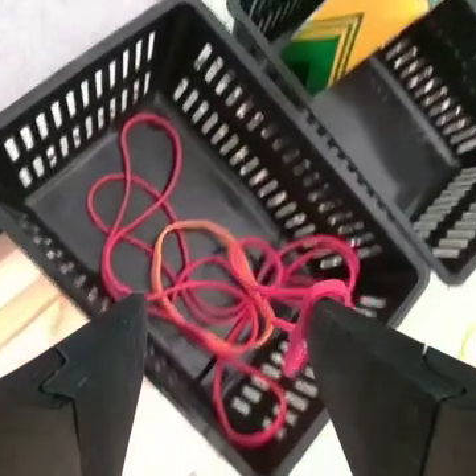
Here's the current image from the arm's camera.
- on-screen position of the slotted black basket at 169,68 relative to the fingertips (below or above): Above.
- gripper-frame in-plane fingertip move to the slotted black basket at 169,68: Left 2.0 cm / up 6.3 cm.
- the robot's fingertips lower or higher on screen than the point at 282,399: Higher.
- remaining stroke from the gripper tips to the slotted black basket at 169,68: 10.9 cm.
